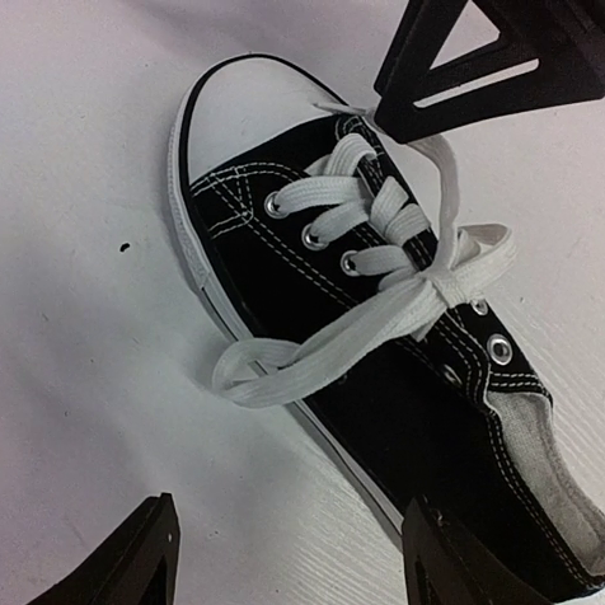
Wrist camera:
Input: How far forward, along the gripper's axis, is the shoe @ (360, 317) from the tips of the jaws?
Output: 4.2 cm.
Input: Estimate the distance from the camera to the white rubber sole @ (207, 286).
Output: 15.7 cm.
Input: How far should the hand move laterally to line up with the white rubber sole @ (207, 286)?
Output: Left: 3.3 cm.
